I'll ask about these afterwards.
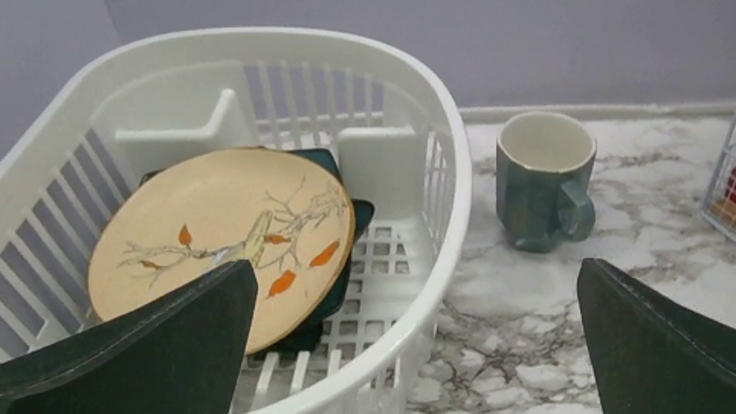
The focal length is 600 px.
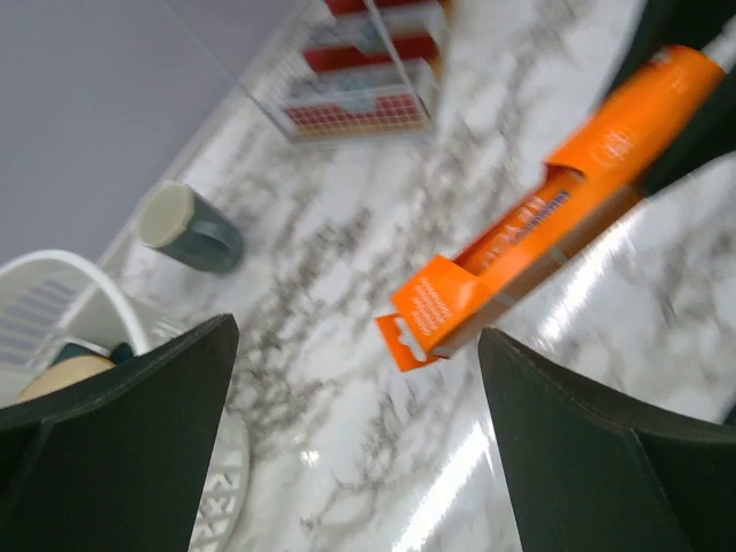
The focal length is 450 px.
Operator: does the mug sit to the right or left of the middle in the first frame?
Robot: right
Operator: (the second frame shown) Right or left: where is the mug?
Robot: left
